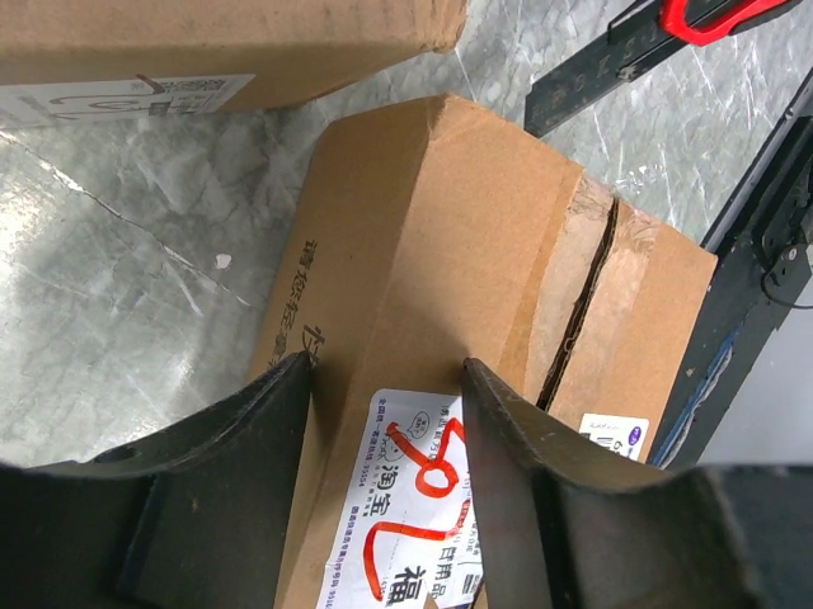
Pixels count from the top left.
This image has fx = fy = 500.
<question>how far is the red-and-black utility knife in front of gripper along the direction its pointing
No need to be exact.</question>
<answer>6 cm</answer>
<question>Is the box seen at (80, 60) at a distance of less than 24 cm from the tips of the gripper fingers? Reply YES or NO.</question>
<answer>YES</answer>
<question>how far left-right is the red-and-black utility knife relative to the hand
No need to be exact.</question>
<answer>Right 7 cm</answer>
